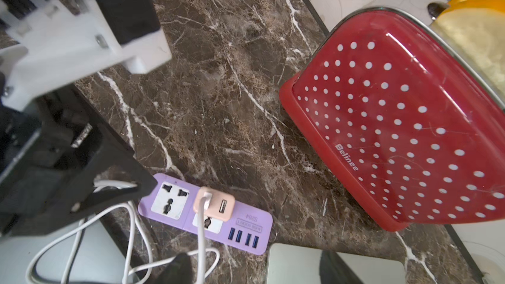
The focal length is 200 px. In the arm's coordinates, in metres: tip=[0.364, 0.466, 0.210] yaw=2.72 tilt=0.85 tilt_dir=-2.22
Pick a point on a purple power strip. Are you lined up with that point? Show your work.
Purple power strip: at (245, 232)
Spot straight below the gripper: (223, 240)
Gap right in the image ≈ 0.026 m
Gap up in the image ≈ 0.007 m
Image right, in the arm's axes = (cos(yaw), sin(yaw)) = (cos(2.72), sin(2.72)) = (-0.912, 0.409)
Image up, in the arm's axes = (-sin(yaw), cos(yaw)) = (-0.409, -0.912)
Move = gap right · image right + gap up · image up = 0.026 · (-0.912, 0.409) + 0.007 · (-0.409, -0.912) = (-0.027, 0.004) m
Target = tip + move = (0.364, 0.466) + (-0.027, 0.004) = (0.337, 0.470) m
Distance to move = √((-0.027)² + 0.004²) = 0.027 m
Lined up (within 0.02 m)? 0.027 ≥ 0.02, so no
